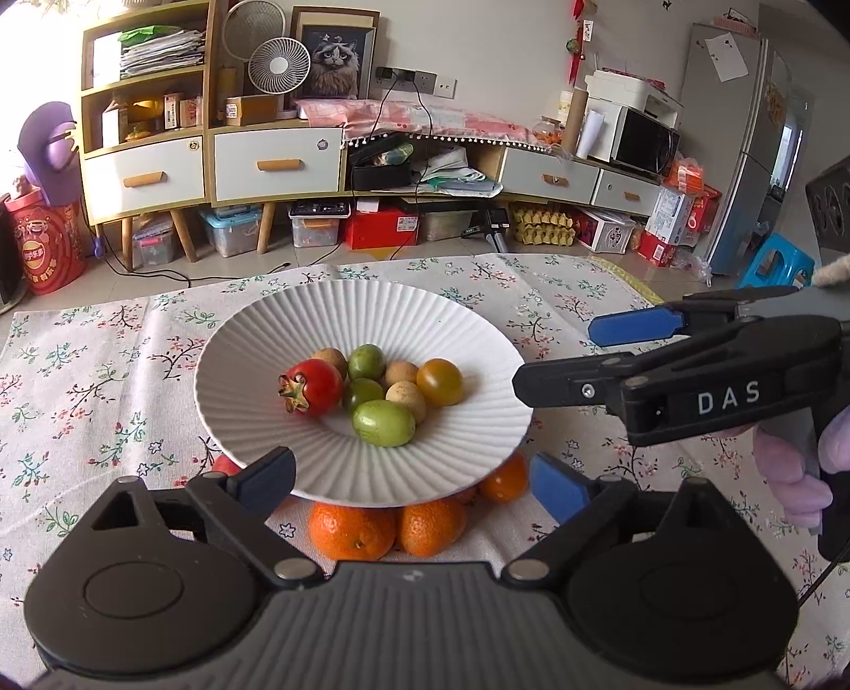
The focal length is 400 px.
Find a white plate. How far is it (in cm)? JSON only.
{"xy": [461, 441], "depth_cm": 22.2}
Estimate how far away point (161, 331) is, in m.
0.292
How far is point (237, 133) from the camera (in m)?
0.840
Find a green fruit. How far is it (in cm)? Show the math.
Pixel: (382, 422)
Edges: (352, 423), (415, 423)
Apparent span = 415 - 352 = 63 px
Real span ≈ 3.5 cm
Depth = focal length × real span / apparent span = 400 × 3.5 / 63 = 22.2 cm
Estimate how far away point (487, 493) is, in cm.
21.6
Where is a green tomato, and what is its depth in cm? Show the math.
Pixel: (361, 391)
Edges: (342, 400), (379, 383)
Apparent span = √((379 - 342)² + (400 - 383)²) = 41 px
Real span ≈ 2.5 cm
Depth = focal length × real span / apparent span = 400 × 2.5 / 41 = 24.4 cm
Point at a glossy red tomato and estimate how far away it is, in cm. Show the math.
Pixel: (311, 386)
Edges: (284, 402), (339, 374)
Apparent span = √((339 - 284)² + (402 - 374)²) = 62 px
Real span ≈ 3.6 cm
Depth = focal length × real span / apparent span = 400 × 3.6 / 62 = 23.2 cm
